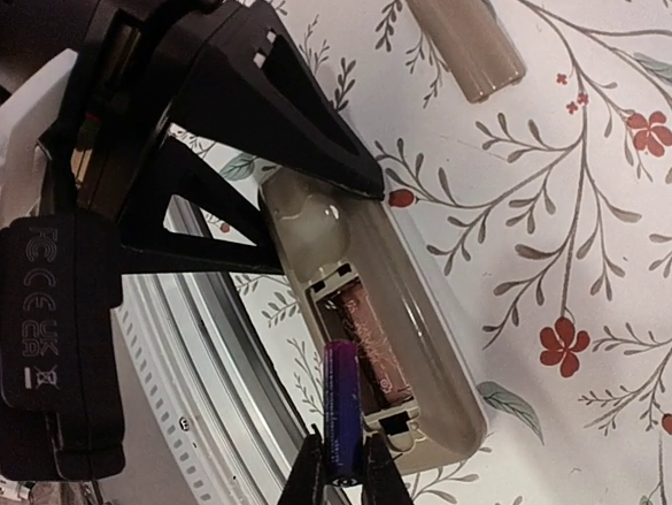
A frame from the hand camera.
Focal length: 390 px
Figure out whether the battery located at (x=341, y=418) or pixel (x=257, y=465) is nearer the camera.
the battery located at (x=341, y=418)
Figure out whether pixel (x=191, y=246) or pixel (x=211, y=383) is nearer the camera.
pixel (x=191, y=246)
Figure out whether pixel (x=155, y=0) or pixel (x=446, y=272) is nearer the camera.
pixel (x=155, y=0)
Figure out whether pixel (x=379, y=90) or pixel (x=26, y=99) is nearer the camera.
pixel (x=26, y=99)
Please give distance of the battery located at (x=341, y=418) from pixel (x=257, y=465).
approx. 14.0cm
